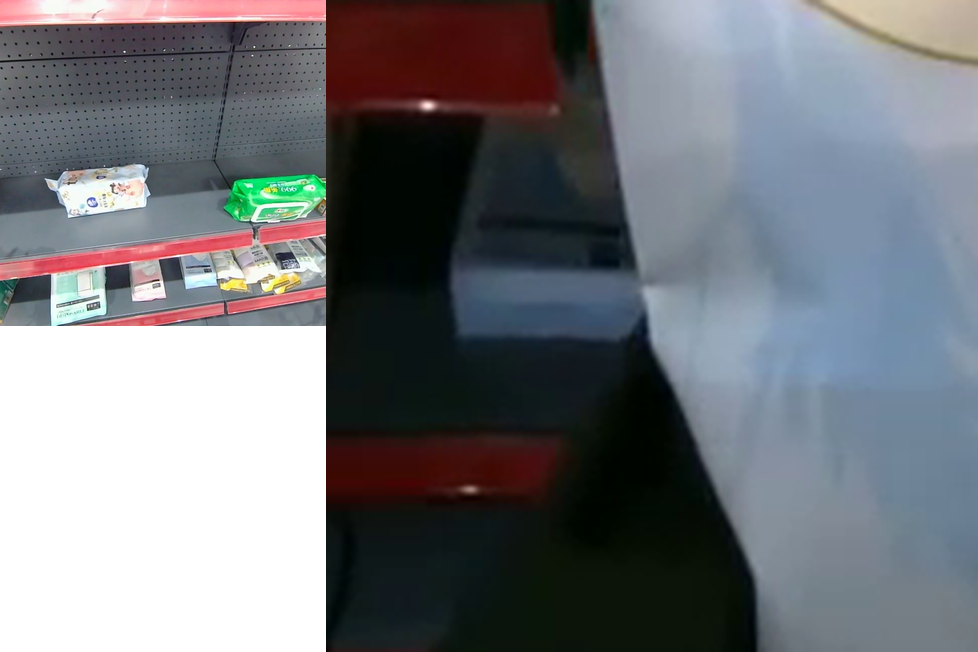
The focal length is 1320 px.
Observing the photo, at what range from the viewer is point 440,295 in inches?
34.31

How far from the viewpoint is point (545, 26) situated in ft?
1.452

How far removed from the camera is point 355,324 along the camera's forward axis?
0.872 meters

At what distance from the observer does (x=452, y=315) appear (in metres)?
0.867

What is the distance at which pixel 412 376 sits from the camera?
85.7 cm

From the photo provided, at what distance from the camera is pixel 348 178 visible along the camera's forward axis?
2.962 feet
